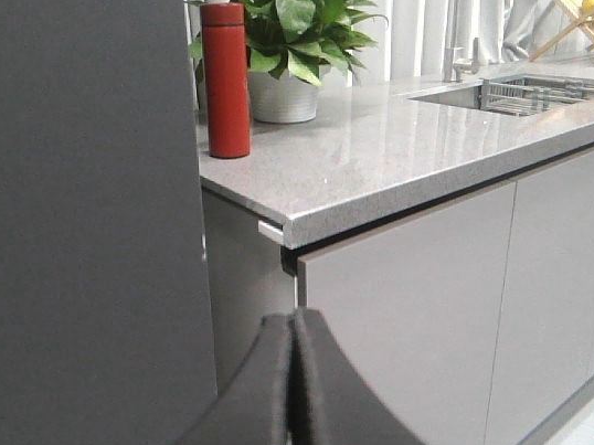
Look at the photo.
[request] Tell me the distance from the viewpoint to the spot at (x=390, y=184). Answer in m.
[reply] 0.734
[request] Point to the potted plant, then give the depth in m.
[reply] (x=284, y=22), 0.921 m
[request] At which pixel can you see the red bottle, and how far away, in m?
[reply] (x=225, y=80), 0.812 m
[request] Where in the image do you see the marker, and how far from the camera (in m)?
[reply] No marker in this image.
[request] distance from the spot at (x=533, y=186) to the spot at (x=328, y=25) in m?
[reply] 0.478
